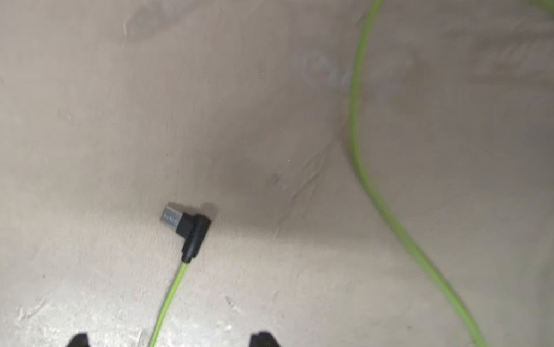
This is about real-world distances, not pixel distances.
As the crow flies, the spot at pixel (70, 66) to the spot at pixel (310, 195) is 119 mm.
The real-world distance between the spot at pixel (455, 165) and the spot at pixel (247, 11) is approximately 105 mm.
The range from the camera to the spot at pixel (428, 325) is 183 mm.
